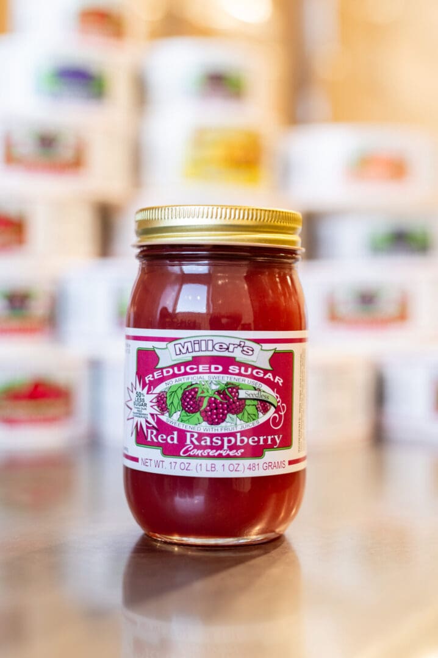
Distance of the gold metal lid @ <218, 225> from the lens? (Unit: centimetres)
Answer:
50.9
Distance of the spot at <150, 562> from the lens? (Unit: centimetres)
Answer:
52.0
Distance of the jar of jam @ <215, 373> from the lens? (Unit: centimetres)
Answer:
50.7
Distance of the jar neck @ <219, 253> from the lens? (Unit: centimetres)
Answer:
51.3
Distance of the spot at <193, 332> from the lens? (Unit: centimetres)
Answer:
50.9
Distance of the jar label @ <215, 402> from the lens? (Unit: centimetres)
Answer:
50.7
